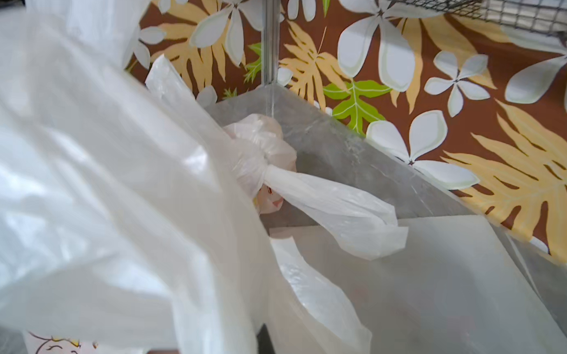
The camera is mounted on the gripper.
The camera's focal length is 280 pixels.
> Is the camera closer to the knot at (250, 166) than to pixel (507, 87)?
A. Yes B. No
A
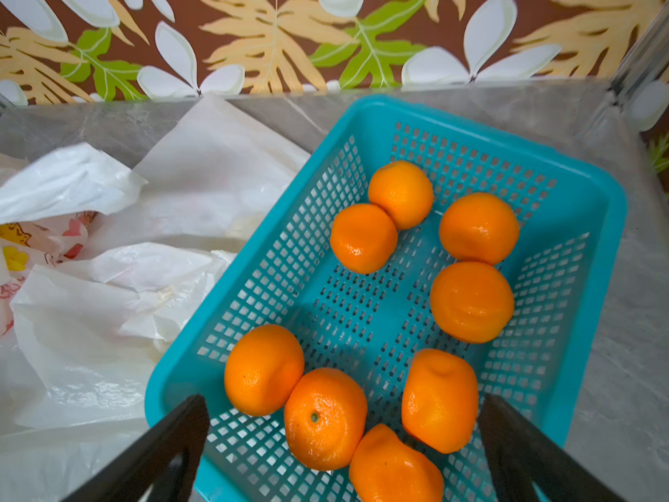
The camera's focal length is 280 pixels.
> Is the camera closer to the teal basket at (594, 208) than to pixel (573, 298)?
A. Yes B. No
B
